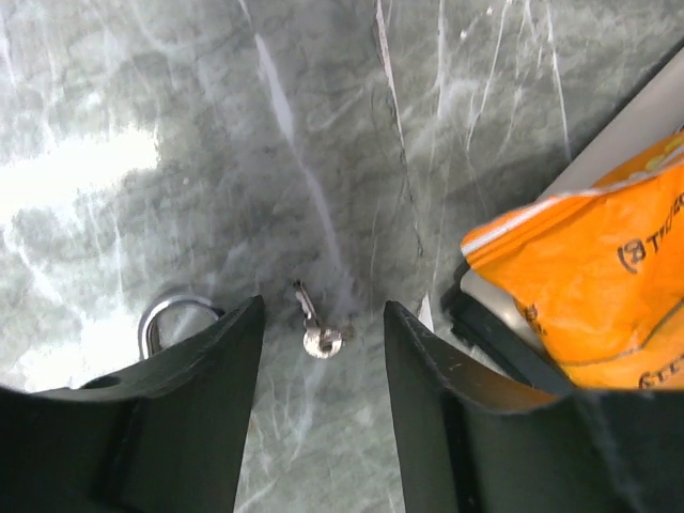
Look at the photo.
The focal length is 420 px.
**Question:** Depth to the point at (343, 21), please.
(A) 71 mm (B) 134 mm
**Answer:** (B) 134 mm

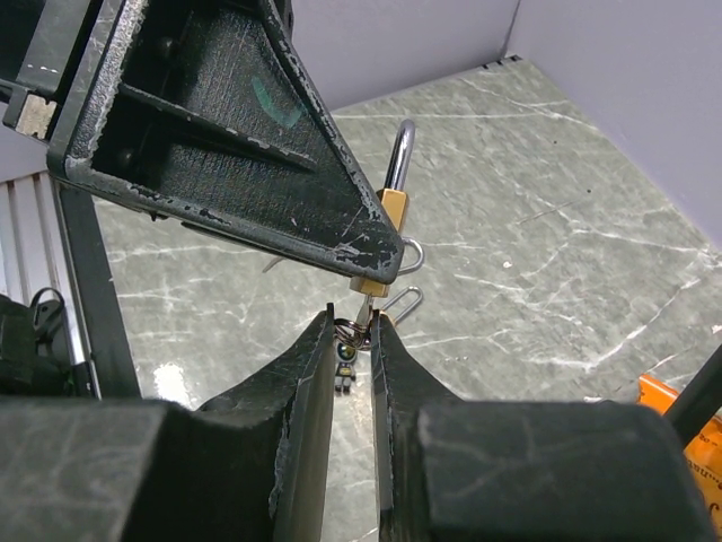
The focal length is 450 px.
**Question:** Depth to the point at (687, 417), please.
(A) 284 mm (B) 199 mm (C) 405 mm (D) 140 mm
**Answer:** (A) 284 mm

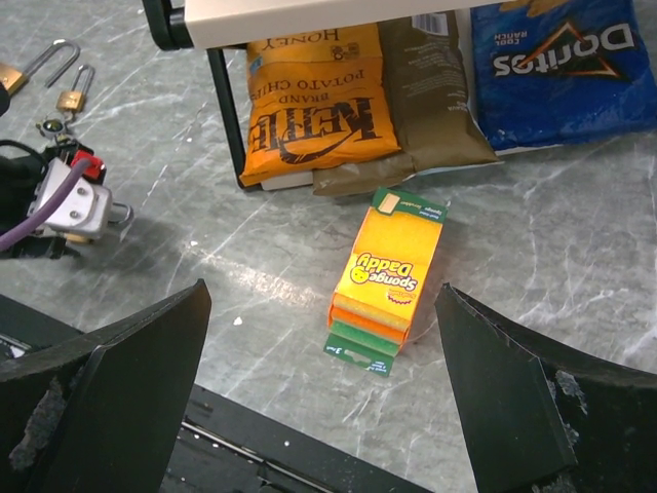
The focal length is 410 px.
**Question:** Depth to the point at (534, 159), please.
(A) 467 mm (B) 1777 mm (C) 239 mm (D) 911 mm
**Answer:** (A) 467 mm

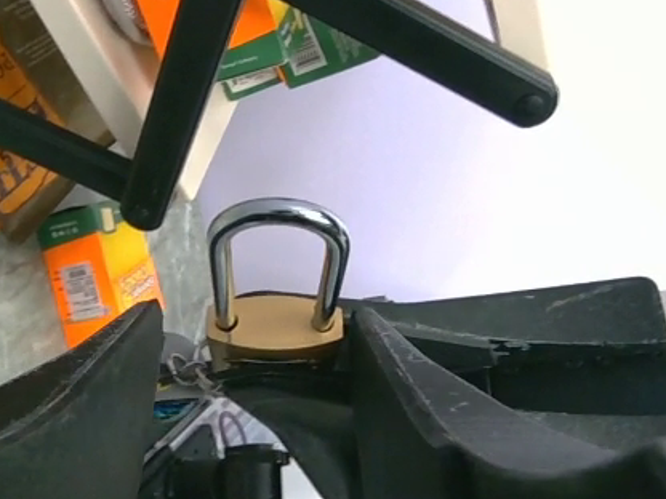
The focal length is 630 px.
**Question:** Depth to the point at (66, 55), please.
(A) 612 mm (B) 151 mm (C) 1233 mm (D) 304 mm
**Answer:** (D) 304 mm

